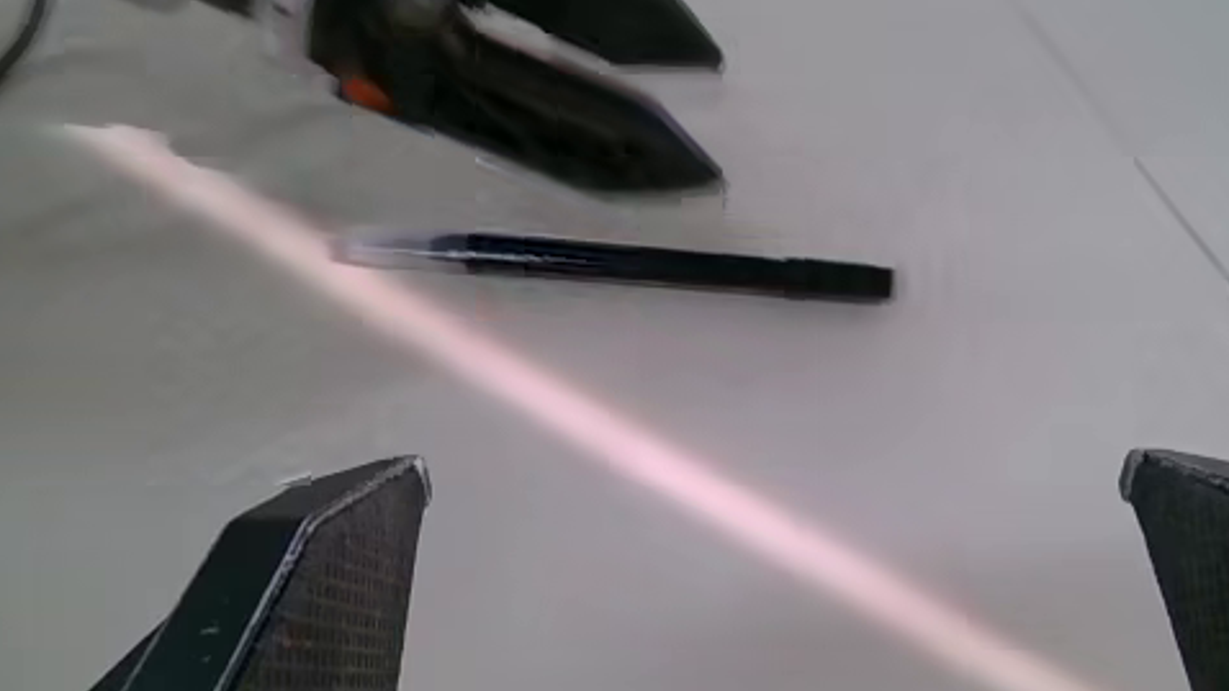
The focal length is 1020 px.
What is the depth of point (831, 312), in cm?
28.5
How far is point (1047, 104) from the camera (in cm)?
35.6
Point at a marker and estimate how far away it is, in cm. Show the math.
Position in the image: (641, 265)
Opposite edges: (333, 241), (894, 285)
Size in the image = √((894 − 333)² + (285 − 241)²) = 563 px
Real size ≈ 16.1 cm
Distance = focal length × real size ÷ size in the image = 1020 × 16.1 ÷ 563 = 29.2 cm
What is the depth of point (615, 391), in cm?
26.5
